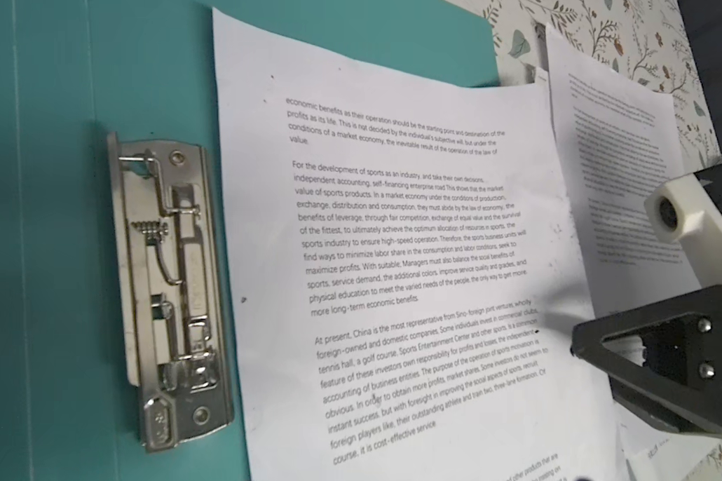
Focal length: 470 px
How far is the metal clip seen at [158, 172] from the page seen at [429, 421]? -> around 0.151 m
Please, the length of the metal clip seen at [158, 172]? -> around 0.099 m
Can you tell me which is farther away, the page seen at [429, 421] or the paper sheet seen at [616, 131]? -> the paper sheet
